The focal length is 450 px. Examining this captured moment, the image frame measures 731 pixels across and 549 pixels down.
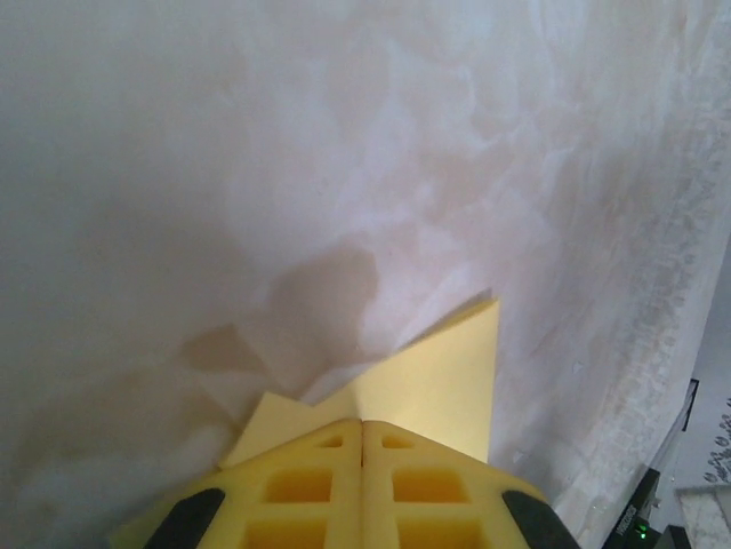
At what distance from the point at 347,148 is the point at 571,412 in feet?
0.607

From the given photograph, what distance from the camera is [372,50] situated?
0.074 m

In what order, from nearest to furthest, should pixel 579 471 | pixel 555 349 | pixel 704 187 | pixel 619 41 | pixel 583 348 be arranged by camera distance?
pixel 619 41
pixel 555 349
pixel 583 348
pixel 579 471
pixel 704 187

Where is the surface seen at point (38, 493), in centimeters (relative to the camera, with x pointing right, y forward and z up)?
(-3.9, 5.4, -2.6)

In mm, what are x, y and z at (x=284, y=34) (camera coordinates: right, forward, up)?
(-10, 62, 34)

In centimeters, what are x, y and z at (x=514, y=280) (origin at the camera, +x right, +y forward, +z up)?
(4.6, 13.2, -0.1)

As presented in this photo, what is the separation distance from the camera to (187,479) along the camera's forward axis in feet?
0.223

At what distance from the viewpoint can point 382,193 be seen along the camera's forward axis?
0.084 meters

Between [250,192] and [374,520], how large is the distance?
0.156 feet

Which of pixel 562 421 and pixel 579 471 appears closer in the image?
pixel 562 421

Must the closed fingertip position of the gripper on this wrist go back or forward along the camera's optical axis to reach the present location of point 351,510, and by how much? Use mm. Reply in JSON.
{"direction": "back", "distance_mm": 34}

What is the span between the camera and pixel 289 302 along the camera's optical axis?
0.074 meters

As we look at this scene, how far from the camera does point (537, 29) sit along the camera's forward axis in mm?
109

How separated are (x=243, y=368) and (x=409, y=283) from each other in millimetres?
41

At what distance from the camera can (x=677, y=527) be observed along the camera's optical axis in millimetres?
164

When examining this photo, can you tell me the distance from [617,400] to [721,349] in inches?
17.24

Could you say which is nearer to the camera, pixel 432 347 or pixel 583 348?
pixel 432 347

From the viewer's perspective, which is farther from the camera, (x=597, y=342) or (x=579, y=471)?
(x=579, y=471)

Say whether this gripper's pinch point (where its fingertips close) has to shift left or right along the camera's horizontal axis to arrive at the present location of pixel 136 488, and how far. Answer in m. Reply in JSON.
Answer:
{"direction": "left", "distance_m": 0.032}

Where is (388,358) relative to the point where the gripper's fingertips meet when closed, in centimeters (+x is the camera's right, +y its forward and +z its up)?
(0.6, 0.3, 1.7)

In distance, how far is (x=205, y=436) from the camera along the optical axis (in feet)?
0.224

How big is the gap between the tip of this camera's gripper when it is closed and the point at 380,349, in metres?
0.020

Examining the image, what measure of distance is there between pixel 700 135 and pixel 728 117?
0.079 m

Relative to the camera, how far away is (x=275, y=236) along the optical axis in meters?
0.069

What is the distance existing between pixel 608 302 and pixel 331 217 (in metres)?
0.180

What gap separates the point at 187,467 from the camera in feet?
0.222

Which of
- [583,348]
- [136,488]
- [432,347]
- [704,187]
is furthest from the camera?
[704,187]
